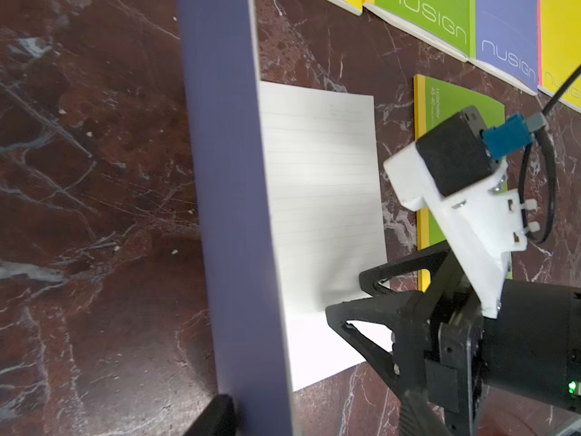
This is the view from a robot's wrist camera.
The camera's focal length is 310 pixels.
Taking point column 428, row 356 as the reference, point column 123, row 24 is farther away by 0.05m.
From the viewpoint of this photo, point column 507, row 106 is 0.37m away.
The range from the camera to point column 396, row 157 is 0.15m.
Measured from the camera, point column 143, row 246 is 0.19m away.
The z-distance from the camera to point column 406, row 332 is 0.15m.
